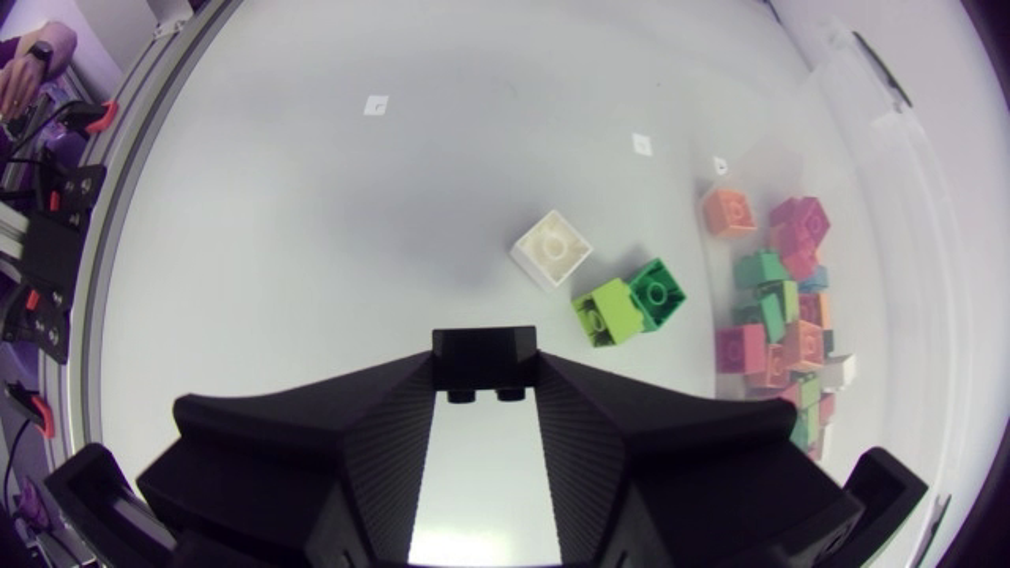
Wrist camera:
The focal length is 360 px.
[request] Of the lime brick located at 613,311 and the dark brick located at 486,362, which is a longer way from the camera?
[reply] The lime brick is deeper.
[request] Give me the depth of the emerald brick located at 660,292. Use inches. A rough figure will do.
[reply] Somewhere near 8 inches.
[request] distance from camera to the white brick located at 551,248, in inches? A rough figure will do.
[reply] Roughly 8 inches from the viewpoint.
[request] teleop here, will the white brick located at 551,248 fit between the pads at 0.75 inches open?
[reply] No.
